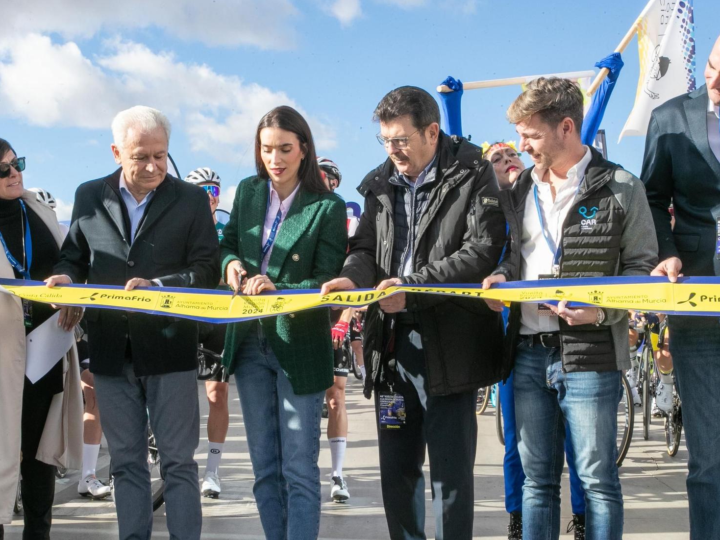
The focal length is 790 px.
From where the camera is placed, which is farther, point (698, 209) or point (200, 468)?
point (200, 468)

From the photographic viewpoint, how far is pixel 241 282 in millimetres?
3603

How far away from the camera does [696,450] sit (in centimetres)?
322

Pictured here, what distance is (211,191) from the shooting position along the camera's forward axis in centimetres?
712

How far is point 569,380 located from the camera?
3.20 m

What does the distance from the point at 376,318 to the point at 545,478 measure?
38.9 inches

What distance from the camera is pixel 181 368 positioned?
359 cm

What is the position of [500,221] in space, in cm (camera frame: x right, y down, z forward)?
(62, -21, 349)

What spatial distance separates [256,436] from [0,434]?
1.21 meters

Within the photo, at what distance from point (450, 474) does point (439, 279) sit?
2.82 feet

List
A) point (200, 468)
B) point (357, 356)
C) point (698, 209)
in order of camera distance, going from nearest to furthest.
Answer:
point (698, 209)
point (200, 468)
point (357, 356)

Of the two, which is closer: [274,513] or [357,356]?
[274,513]

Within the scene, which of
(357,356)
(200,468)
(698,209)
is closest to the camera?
(698,209)

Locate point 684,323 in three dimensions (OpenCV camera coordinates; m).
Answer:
(1.30, 0.21, 3.25)

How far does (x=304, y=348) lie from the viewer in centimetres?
351

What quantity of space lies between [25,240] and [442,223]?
2133mm

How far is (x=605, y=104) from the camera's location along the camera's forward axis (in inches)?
194

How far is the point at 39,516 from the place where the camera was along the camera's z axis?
3813 mm

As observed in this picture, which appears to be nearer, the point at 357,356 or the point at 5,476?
the point at 5,476

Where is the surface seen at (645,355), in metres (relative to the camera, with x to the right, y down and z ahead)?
(3.04, 0.91, 8.58)

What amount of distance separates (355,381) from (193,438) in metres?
13.7

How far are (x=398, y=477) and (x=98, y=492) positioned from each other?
2929mm

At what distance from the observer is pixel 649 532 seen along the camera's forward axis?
15.5 ft
